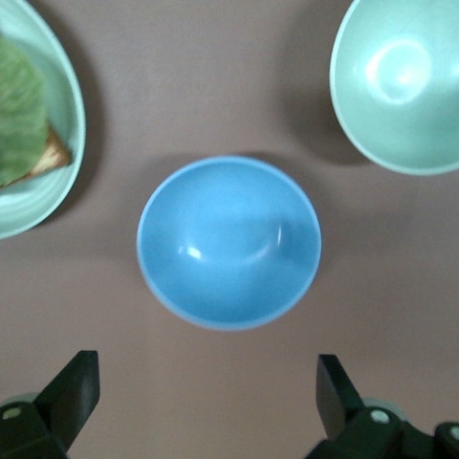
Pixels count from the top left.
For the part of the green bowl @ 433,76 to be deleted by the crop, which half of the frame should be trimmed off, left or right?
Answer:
right
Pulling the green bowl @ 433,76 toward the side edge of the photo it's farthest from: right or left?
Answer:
left
